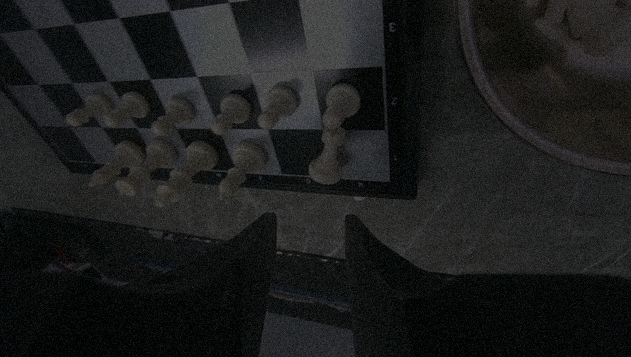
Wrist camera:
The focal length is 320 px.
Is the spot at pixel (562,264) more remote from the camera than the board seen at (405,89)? yes
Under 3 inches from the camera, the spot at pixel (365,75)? no
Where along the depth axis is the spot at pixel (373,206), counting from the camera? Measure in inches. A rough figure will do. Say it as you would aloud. eight inches
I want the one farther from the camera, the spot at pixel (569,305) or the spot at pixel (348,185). the spot at pixel (348,185)
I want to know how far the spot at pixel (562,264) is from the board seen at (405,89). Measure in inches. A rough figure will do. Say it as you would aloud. six inches
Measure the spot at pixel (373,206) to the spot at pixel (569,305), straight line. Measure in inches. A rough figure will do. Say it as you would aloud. seven inches
